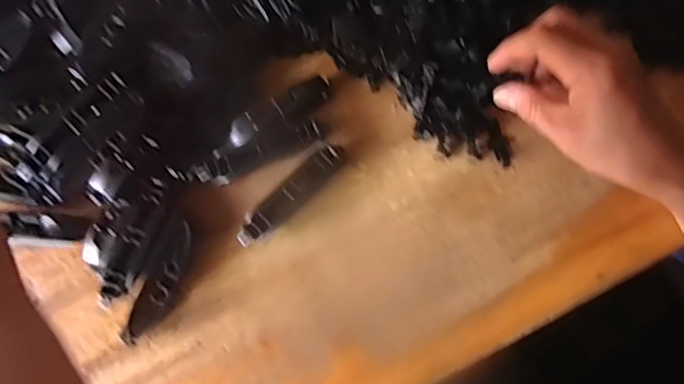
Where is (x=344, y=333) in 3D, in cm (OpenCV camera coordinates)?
(0.4, 8.7, 33.9)

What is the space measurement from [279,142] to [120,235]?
10.9 cm

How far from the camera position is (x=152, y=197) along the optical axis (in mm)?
348

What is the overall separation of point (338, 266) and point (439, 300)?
67 millimetres

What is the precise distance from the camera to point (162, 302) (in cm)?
34.1

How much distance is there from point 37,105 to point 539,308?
0.339 m

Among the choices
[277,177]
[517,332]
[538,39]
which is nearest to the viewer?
[538,39]

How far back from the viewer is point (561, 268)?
32.3cm

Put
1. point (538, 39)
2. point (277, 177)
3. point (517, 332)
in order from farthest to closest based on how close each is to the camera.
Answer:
point (277, 177) → point (517, 332) → point (538, 39)

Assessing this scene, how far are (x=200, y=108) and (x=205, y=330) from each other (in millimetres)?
139

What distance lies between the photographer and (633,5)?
1.066 feet

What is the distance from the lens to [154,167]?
348mm

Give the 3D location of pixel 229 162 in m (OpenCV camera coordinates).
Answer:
(-0.070, -0.020, 0.354)

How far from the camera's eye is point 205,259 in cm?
34.9

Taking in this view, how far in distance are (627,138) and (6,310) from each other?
27.6cm

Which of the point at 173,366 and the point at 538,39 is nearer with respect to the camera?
the point at 538,39

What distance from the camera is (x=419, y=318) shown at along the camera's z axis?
334 millimetres

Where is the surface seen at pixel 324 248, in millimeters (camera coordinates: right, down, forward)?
(-9, 36, 348)

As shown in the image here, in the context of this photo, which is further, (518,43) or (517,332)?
(517,332)

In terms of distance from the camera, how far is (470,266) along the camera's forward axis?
332 mm

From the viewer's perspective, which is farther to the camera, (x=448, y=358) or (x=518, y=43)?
(x=448, y=358)

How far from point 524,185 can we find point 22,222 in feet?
1.023

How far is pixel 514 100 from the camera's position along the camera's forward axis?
311 mm
